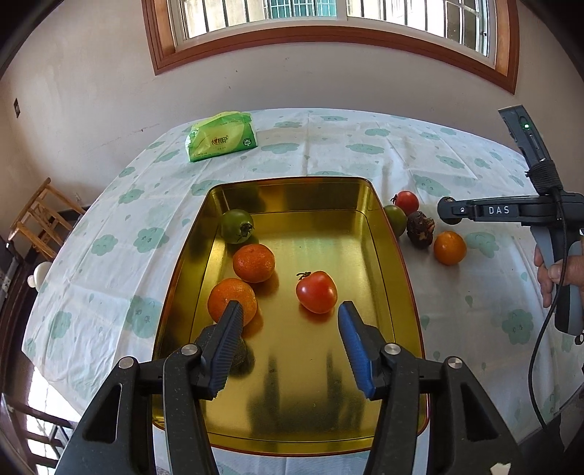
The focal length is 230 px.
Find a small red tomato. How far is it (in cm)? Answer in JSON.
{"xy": [317, 296], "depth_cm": 17.0}
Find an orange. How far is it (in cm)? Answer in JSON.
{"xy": [254, 262], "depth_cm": 18.9}
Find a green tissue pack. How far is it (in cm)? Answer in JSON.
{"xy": [228, 132], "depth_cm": 36.1}
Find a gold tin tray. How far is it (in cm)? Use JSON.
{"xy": [295, 399], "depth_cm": 14.0}
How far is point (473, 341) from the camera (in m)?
0.14
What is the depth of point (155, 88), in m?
0.66
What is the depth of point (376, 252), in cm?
21.7
